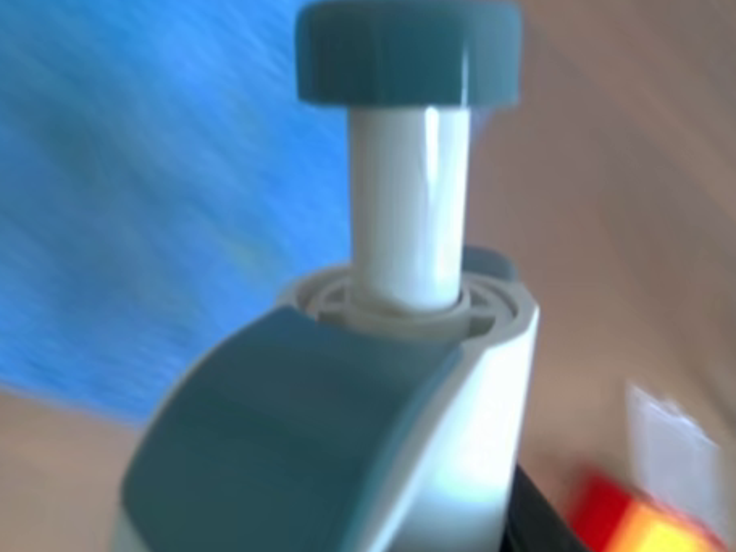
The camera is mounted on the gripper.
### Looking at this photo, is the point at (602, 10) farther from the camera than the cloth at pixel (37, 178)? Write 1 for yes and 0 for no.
1

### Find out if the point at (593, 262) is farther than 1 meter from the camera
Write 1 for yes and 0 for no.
0

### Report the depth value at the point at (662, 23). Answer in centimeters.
40.9 centimeters

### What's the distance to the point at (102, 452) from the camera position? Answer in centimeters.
28.4 centimeters

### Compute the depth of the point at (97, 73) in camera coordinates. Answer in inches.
9.9 inches

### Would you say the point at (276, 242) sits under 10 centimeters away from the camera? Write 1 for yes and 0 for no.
0

